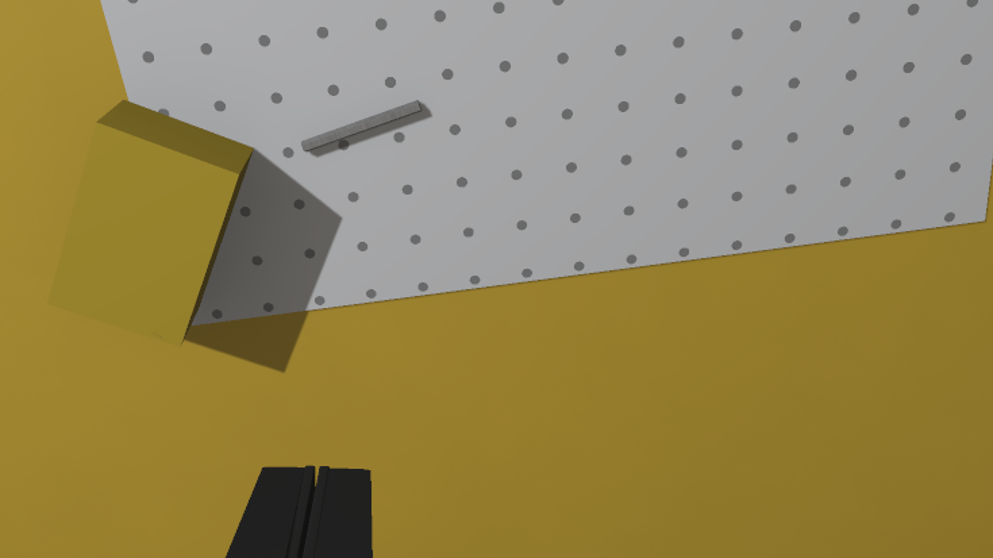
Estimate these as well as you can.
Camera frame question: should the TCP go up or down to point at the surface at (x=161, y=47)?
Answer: Up
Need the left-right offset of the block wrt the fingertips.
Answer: 3.2 inches left
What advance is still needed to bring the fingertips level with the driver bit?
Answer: 7.5 inches
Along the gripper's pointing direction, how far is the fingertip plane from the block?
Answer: 6.4 inches
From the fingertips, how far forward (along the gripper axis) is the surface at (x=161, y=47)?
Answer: 7.6 inches
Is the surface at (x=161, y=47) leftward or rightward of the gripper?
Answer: Left
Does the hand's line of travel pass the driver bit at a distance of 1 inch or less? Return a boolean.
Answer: True
